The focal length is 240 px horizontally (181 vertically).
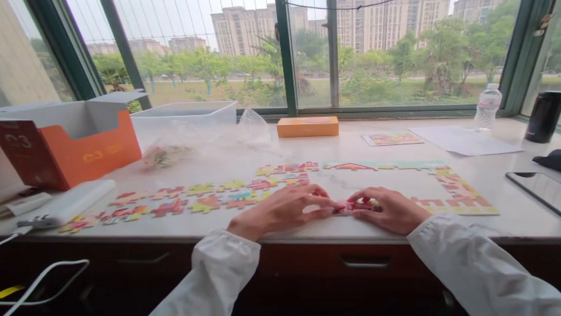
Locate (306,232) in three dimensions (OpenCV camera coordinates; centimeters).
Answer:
(4.6, 15.3, 41.4)

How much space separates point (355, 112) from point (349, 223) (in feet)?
2.566

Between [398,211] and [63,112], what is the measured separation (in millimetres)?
924

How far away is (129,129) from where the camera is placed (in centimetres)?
74.0

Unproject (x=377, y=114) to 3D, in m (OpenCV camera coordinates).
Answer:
(0.452, -0.267, 1.017)

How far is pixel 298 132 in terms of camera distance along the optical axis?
0.866 meters

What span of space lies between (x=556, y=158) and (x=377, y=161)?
425mm

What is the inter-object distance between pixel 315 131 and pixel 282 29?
0.528 metres

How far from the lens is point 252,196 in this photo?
540mm

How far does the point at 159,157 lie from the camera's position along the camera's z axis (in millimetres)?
726

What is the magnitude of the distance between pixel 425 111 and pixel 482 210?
73.0 centimetres

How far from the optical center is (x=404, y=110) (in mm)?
973

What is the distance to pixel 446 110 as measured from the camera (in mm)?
942

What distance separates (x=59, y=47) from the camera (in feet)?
3.365

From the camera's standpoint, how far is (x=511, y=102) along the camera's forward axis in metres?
0.851

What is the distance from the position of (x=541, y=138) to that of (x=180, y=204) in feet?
3.371

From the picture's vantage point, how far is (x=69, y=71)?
1107 mm

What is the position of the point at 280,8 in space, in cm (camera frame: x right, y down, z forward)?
(-0.7, -71.3, 73.8)
